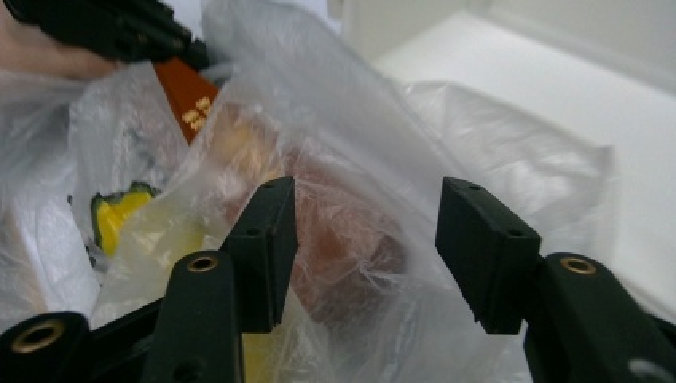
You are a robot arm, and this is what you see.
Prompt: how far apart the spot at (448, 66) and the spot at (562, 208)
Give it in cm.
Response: ~14.5 cm.

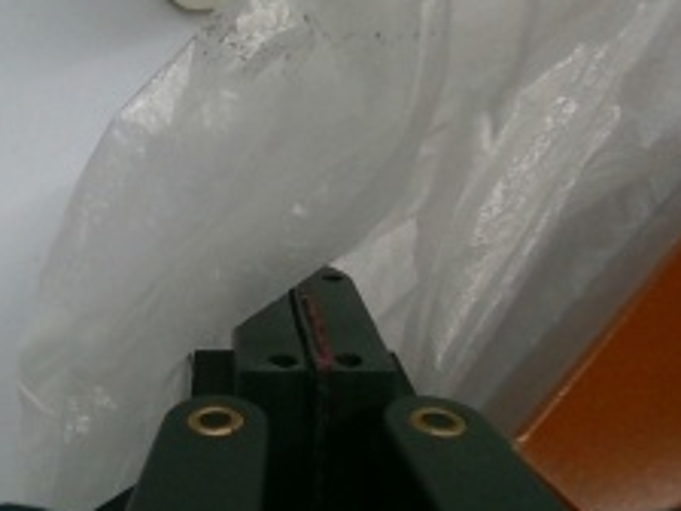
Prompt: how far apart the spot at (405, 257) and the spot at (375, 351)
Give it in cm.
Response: ~4.5 cm.

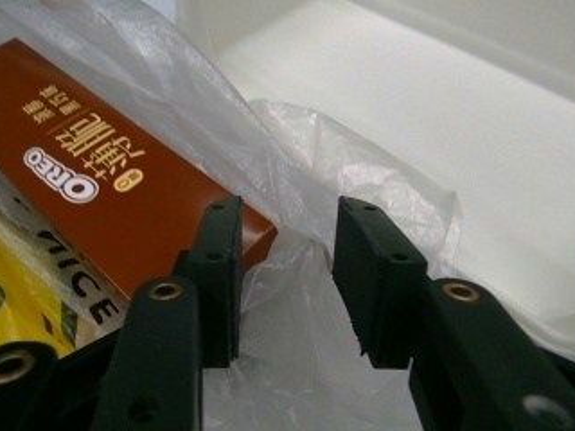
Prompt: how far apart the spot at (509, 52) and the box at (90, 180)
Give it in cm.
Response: ~28.3 cm.

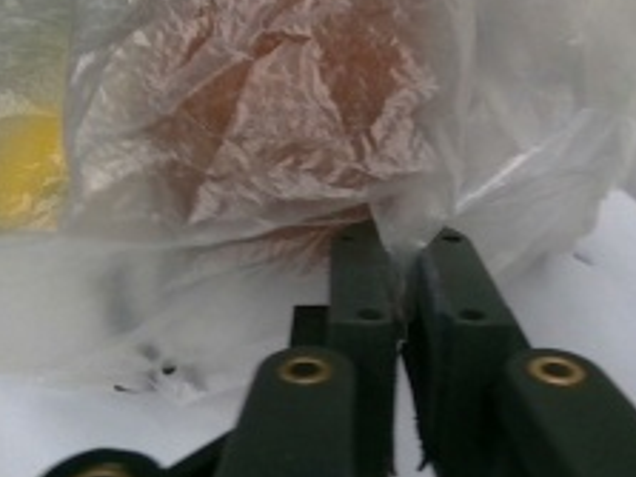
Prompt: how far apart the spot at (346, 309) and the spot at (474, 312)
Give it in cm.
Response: ~1.7 cm.

